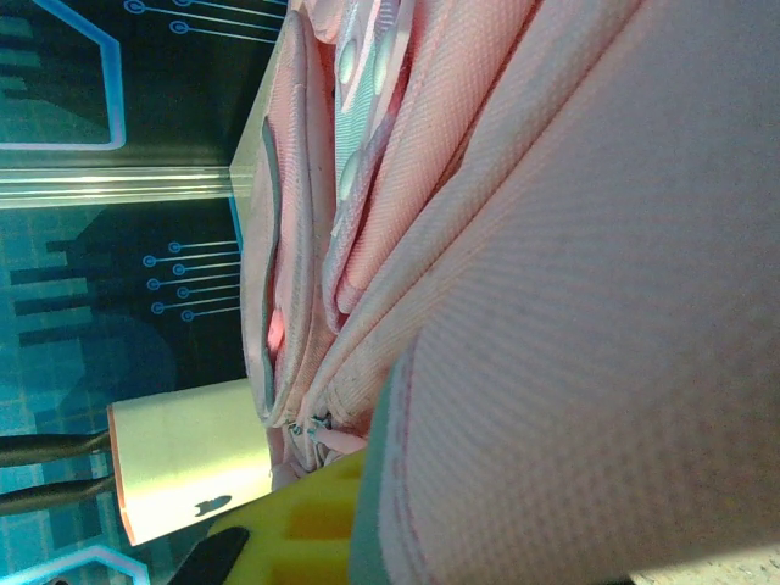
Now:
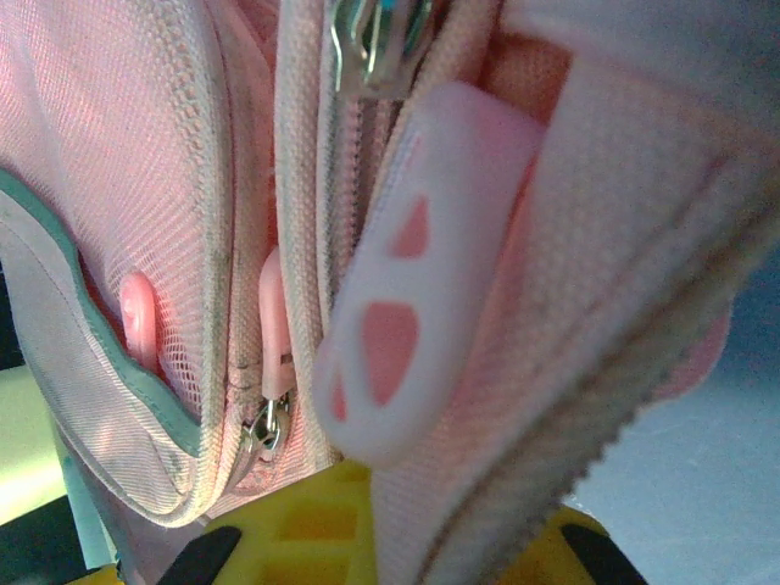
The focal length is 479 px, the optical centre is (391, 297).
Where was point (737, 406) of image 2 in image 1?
out of view
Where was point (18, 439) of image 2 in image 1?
[258, 431]
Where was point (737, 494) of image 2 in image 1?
out of view
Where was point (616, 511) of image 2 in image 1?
out of view
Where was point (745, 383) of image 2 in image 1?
out of view
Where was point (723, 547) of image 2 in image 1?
out of view
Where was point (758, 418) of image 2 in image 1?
out of view
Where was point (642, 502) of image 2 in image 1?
out of view
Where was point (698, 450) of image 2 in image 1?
out of view
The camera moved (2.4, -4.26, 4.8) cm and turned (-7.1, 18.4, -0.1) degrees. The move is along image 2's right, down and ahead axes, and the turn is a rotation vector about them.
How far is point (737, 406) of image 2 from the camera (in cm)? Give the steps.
In image 1: out of view, so can't triangulate
Depth by eye ≈ 9.5 cm
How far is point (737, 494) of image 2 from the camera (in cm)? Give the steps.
In image 1: out of view, so can't triangulate
Depth by eye ≈ 9.9 cm
